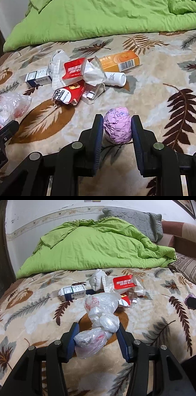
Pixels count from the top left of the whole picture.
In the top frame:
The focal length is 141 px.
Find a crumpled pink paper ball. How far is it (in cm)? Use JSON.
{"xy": [117, 124], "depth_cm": 11.3}
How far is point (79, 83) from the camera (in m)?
0.282
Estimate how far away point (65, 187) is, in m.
0.048
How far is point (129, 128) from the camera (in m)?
0.114
